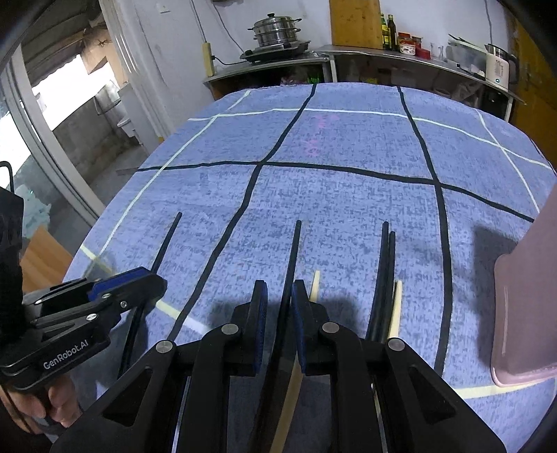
[request] Depth reading at the pale wooden chopstick near 315,285? [centimetres]
[reply] 12.4 cm
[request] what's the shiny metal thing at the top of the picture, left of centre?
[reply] It's a metal cooking pot with a lid.
[request] Determine the distance from the pale wooden chopstick near 315,285 to the point at 165,121. [centimetres]
[reply] 121.9 cm
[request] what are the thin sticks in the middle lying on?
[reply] They're lying on a blue cloth with dark and pale check lines.
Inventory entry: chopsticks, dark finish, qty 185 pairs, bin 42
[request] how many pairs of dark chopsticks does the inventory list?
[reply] 185 pairs
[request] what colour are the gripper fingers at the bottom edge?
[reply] The gripper fingers are black.
